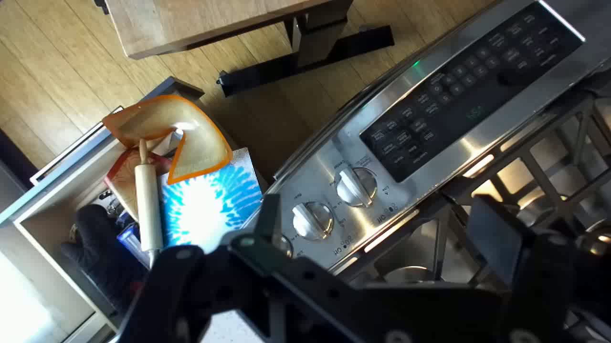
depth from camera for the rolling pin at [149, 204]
About 109.6 centimetres from the camera.

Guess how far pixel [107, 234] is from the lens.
Estimated at 111.3 centimetres.

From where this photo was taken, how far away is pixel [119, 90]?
Estimated at 138.9 centimetres.

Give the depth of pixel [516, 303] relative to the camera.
I'd say 8.0 centimetres.

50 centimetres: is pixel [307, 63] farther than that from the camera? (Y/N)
Y.

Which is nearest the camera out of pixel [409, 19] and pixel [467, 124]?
Pixel [467, 124] is the nearer one.

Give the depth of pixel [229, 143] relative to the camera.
The camera is 100.3 centimetres from pixel [229, 143].

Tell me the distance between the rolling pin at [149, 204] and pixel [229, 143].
I get 34.2 centimetres.

